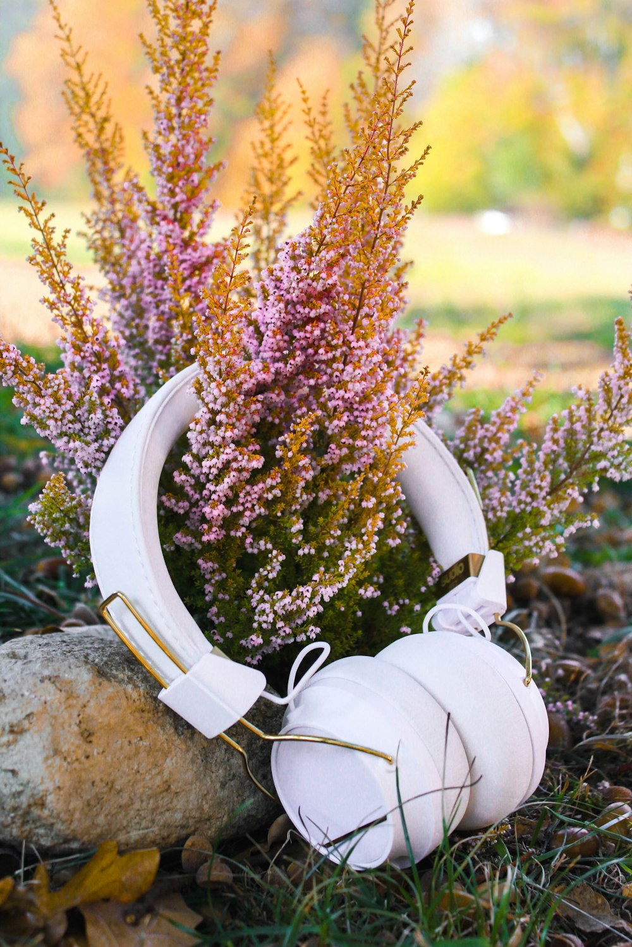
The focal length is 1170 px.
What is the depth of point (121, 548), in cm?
44.0
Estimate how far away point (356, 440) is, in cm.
47.1
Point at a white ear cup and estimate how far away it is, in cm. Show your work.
Location: (368, 778)
Opposite edges: (332, 665), (408, 862)
Size in the image = sqrt((408 - 332)**2 + (862 - 665)**2) = 211 px
Real size ~ 7.7 cm
Distance = focal length * real size / size in the image = 1170 * 7.7 / 211 = 42.7 cm
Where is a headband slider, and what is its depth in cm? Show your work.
Location: (213, 693)
Opposite edges: (167, 706), (265, 680)
Size in the image = sqrt((265 - 167)**2 + (706 - 680)**2) = 101 px
Real size ~ 3.6 cm
Distance = focal length * real size / size in the image = 1170 * 3.6 / 101 = 41.7 cm
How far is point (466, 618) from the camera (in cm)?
49.3
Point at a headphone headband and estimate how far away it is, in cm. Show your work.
Location: (161, 600)
Opposite edges: (96, 565), (485, 534)
Size in the image = sqrt((485 - 96)**2 + (565 - 534)**2) = 390 px
Real size ~ 14.8 cm
Distance = focal length * real size / size in the image = 1170 * 14.8 / 390 = 44.4 cm
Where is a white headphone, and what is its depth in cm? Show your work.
Location: (344, 709)
Opposite edges: (98, 486), (522, 800)
Size in the image = sqrt((522 - 98)**2 + (800 - 486)**2) = 528 px
Real size ~ 19.6 cm
Distance = focal length * real size / size in the image = 1170 * 19.6 / 528 = 43.4 cm
